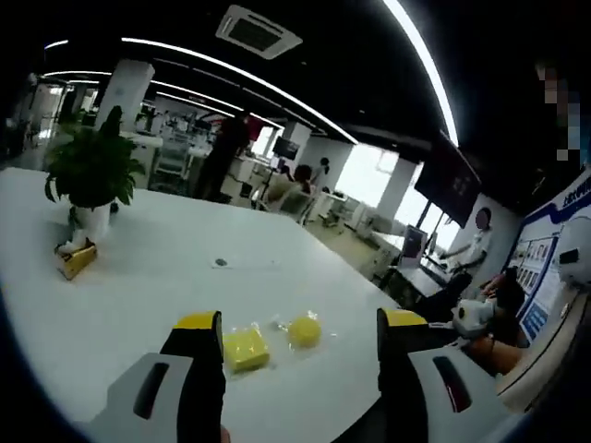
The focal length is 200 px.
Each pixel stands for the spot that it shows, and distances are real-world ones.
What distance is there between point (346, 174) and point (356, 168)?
38.6 cm

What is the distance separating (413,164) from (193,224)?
523.1 centimetres

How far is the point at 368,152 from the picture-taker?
5.355 meters

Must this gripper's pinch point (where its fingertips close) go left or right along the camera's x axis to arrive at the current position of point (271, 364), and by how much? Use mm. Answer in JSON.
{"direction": "left", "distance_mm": 58}

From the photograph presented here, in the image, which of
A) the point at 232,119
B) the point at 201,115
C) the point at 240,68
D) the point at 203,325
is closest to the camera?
the point at 203,325

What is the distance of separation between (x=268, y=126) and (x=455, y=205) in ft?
21.618

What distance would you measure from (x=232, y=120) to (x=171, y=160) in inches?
44.79

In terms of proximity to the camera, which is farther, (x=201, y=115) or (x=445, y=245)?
(x=201, y=115)

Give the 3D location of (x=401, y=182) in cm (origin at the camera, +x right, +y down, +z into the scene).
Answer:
(268.0, -104.5, 457.2)

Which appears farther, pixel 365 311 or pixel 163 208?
pixel 163 208

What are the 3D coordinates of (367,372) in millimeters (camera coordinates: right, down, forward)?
(177, 394, 376)

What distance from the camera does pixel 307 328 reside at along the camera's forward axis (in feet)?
1.444

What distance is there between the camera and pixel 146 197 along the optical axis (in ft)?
2.454

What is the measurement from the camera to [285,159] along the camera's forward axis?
3905 millimetres

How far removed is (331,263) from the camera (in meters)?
0.978

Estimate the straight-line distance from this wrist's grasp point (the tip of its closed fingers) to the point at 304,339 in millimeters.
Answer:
375

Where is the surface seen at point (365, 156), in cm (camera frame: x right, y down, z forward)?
(198.7, -197.9, 543.2)

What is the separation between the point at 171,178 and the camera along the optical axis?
2625 mm

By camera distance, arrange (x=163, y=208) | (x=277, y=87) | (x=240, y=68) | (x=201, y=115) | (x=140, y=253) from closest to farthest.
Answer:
1. (x=140, y=253)
2. (x=163, y=208)
3. (x=240, y=68)
4. (x=277, y=87)
5. (x=201, y=115)

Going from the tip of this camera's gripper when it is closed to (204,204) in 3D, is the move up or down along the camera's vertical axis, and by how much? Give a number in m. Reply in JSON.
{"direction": "up", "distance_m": 0.150}

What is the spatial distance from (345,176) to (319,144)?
1.834 metres

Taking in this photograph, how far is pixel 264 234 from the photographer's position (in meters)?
0.981

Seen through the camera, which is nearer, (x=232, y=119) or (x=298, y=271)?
(x=298, y=271)

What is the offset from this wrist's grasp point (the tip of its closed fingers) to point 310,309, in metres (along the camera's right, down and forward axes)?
(0.038, 0.227, 0.449)

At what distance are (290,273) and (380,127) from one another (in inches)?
177.62

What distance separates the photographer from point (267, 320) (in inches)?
18.24

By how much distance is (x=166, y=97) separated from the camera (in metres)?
3.986
